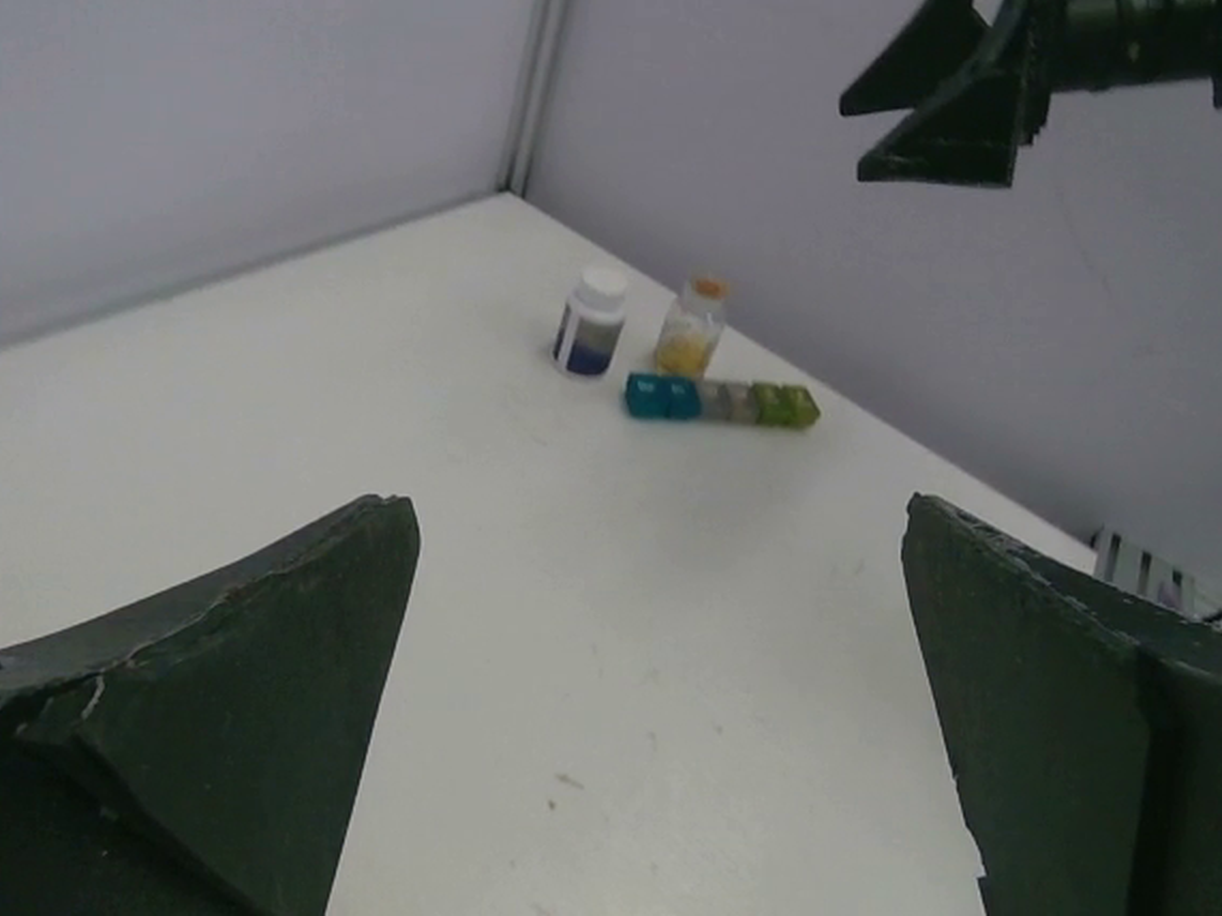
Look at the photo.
The maximum extent of the bottle located at [692, 326] is roughly 88 mm.
From the image, the width of the bottle located at [692, 326] is estimated at 45 mm.
The white cap located at [602, 289] sits 670 mm from the camera.
Along the camera's viewing axis, the bottle located at [692, 326] is 698 mm out.
